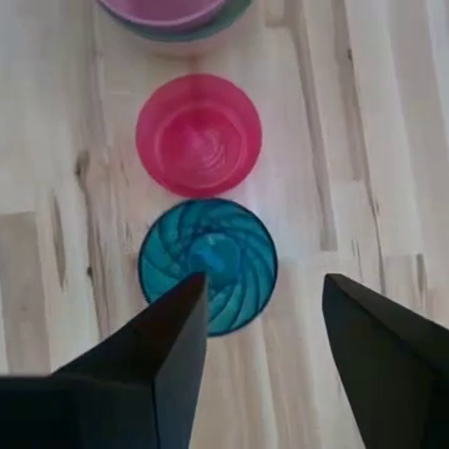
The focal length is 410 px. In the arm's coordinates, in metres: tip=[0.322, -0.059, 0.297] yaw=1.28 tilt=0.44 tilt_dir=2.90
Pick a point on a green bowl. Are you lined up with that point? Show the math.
Green bowl: at (178, 38)
Going straight down, the gripper lands at: (254, 274)
Offset right in the image ≈ -0.069 m
Offset up in the image ≈ 0.225 m
Image right, in the arm's axes = (cos(yaw), sin(yaw)) = (cos(1.28), sin(1.28)) = (0.287, 0.958)
Image up, in the arm's axes = (-sin(yaw), cos(yaw)) = (-0.958, 0.287)
Move = offset right × image right + offset up × image up = -0.069 × (0.287, 0.958) + 0.225 × (-0.958, 0.287) = (-0.235, -0.002) m
Target = tip + move = (0.322, -0.059) + (-0.235, -0.002) = (0.087, -0.061) m
Distance to move = √((-0.235)² + (-0.002)²) = 0.235 m
Lined up (within 0.02 m)? 0.235 ≥ 0.02, so no
